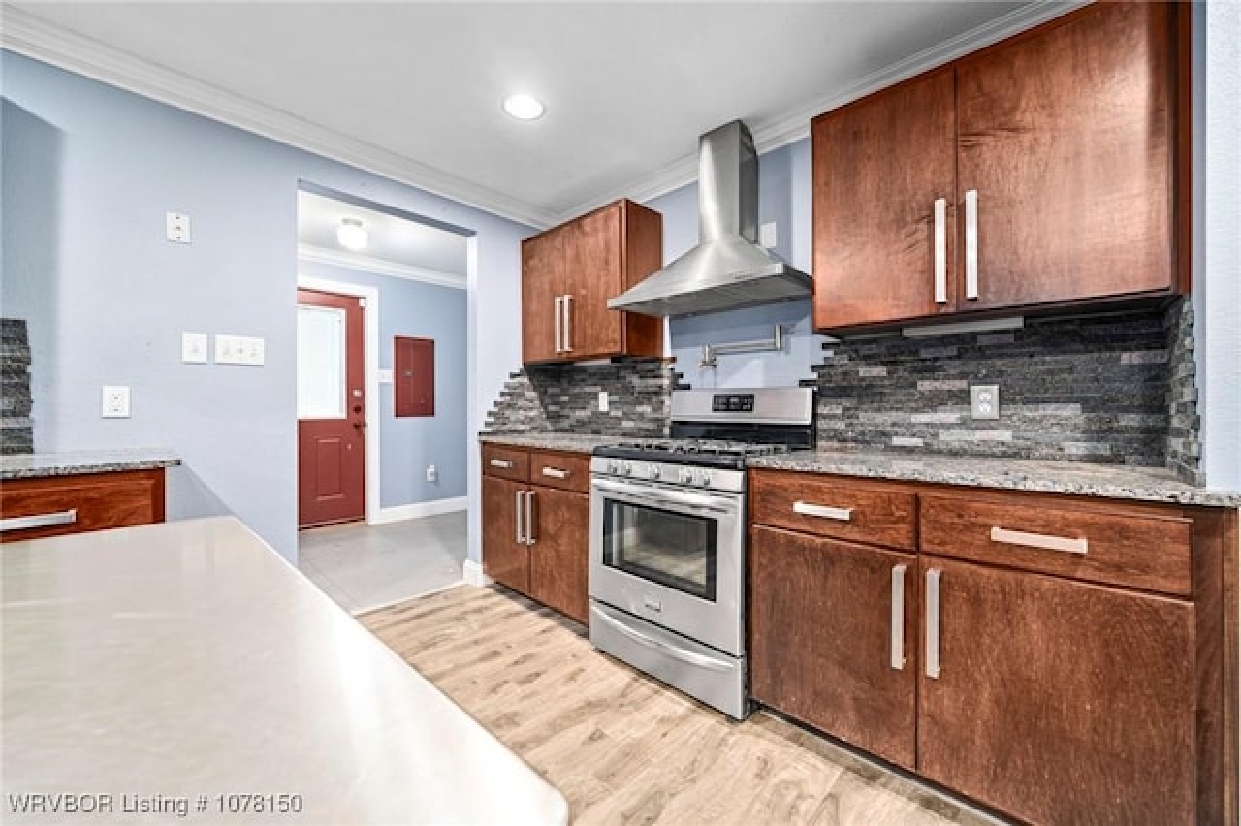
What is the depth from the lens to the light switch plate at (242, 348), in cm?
232.8
